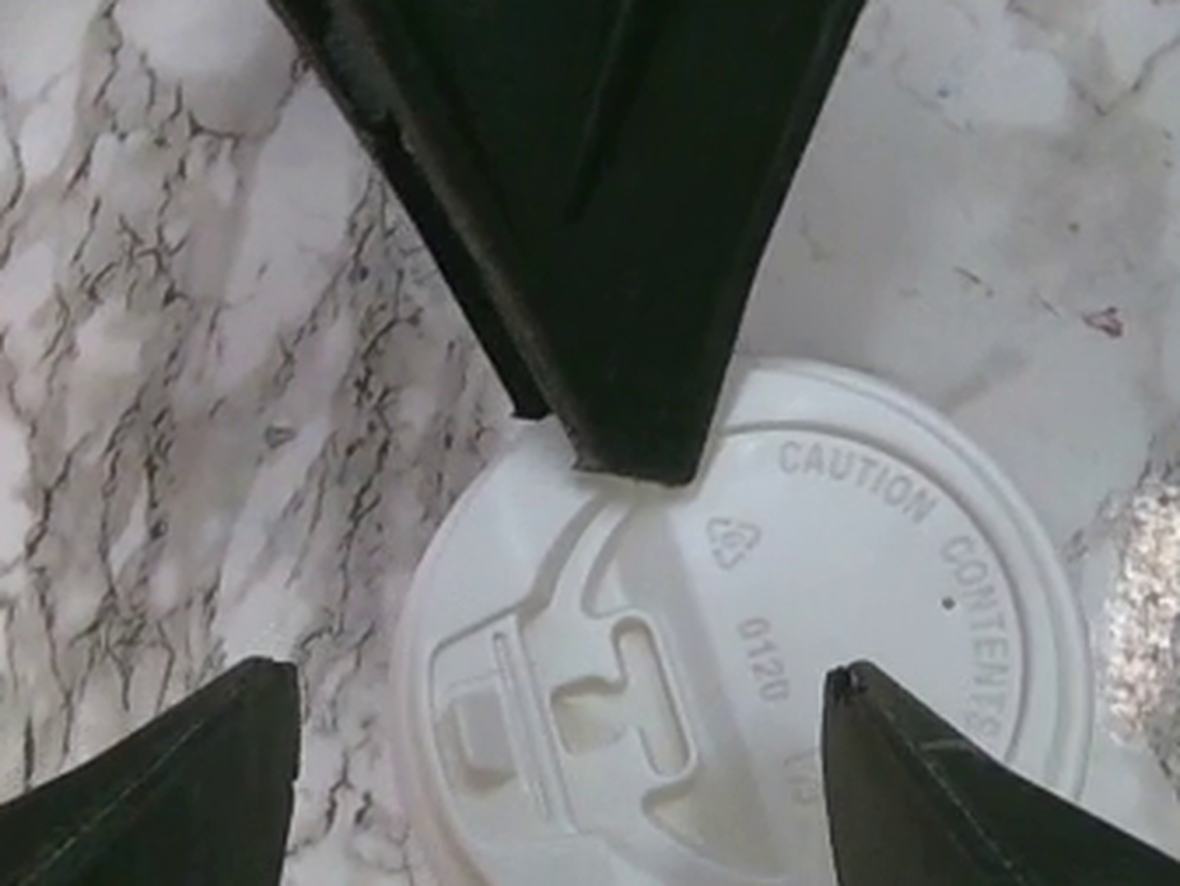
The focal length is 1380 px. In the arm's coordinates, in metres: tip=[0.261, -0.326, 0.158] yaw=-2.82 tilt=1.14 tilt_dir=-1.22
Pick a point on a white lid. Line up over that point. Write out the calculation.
White lid: pixel (618, 646)
Spot straight below the gripper: (572, 718)
Offset right in the image ≈ 0.005 m
Offset up in the image ≈ 0.009 m
Image right, in the arm's axes = (cos(yaw), sin(yaw)) = (cos(-2.82), sin(-2.82)) = (-0.949, -0.316)
Image up, in the arm's axes = (-sin(yaw), cos(yaw)) = (0.316, -0.949)
Move = offset right × image right + offset up × image up = 0.005 × (-0.949, -0.316) + 0.009 × (0.316, -0.949) = (-0.002, -0.010) m
Target = tip + move = (0.261, -0.326) + (-0.002, -0.010) = (0.259, -0.336) m
Length of the move = √((-0.002)² + (-0.010)²) = 0.010 m
Lined up before moving (within 0.02 m)? 0.010 < 0.02, so yes
